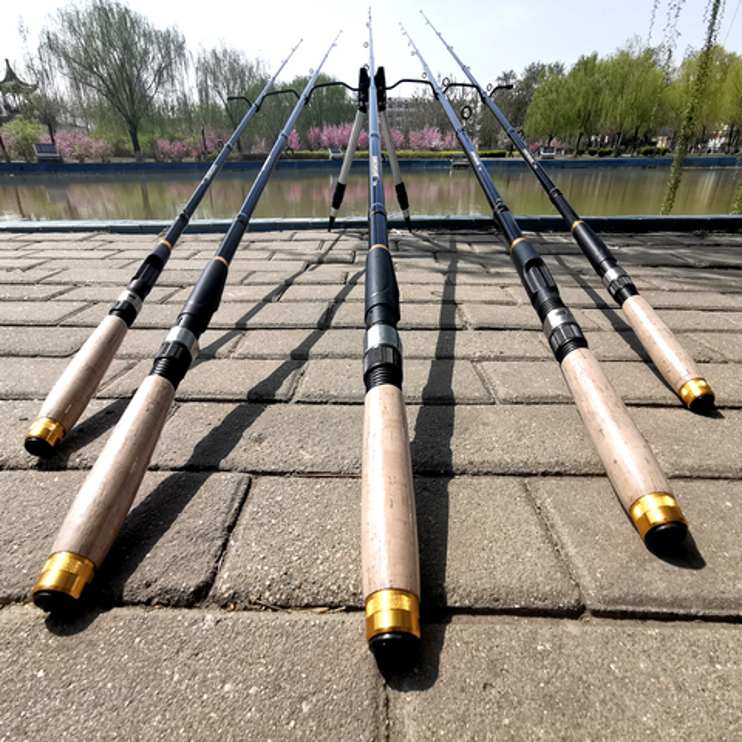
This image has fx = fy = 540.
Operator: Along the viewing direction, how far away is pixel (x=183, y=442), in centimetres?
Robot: Approx. 42.3 cm
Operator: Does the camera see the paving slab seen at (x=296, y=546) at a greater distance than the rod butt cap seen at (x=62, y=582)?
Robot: Yes
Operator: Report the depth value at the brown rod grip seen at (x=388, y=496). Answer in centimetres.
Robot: Approx. 27.8 cm
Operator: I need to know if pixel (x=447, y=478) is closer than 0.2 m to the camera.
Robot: No
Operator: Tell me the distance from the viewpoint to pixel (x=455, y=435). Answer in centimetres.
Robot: Approx. 43.4 cm
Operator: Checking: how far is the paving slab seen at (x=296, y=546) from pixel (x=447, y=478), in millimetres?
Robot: Approx. 120 mm
